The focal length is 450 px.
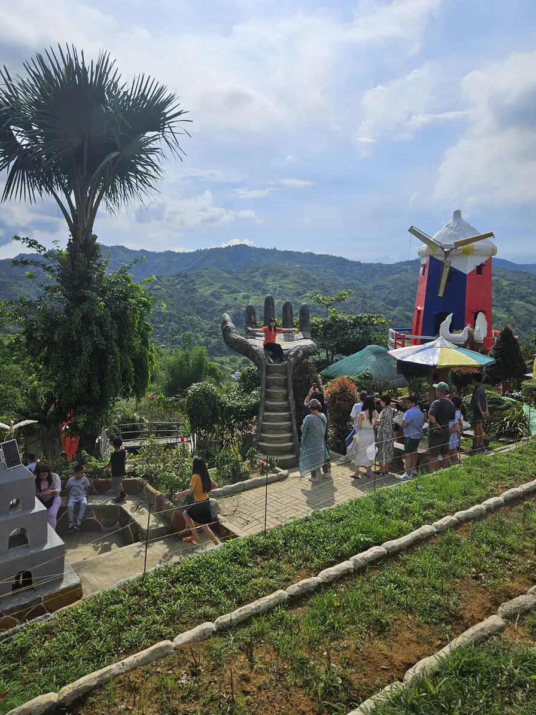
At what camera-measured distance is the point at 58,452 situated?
11.1m

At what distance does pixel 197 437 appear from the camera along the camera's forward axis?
10.8m

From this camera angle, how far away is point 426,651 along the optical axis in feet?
12.1

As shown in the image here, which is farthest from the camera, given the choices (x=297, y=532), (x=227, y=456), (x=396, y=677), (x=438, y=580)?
(x=227, y=456)

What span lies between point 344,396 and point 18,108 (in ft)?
34.7

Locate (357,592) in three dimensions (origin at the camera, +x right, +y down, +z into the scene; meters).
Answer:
(0.86, 2.27, 4.36)

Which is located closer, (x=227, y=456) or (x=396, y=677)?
(x=396, y=677)

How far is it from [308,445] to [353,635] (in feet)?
15.6

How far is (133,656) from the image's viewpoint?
12.0ft

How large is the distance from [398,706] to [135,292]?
416 inches

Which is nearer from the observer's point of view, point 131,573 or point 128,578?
point 128,578

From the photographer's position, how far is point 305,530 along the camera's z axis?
5.67 meters

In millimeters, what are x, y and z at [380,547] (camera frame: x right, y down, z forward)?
(1269, 2139, 5069)

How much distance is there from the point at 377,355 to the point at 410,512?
1046 cm

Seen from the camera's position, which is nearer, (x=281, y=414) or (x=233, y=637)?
(x=233, y=637)

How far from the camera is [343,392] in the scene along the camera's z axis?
414 inches

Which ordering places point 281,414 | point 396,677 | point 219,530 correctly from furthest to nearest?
point 281,414
point 219,530
point 396,677

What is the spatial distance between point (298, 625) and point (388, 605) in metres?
0.88

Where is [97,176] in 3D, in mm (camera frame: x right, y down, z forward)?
(-4399, -4671, 11549)

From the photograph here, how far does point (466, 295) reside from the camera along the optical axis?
2306 cm

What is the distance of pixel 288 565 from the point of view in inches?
197

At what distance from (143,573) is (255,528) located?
2021 mm

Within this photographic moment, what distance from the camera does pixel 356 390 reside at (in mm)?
10894
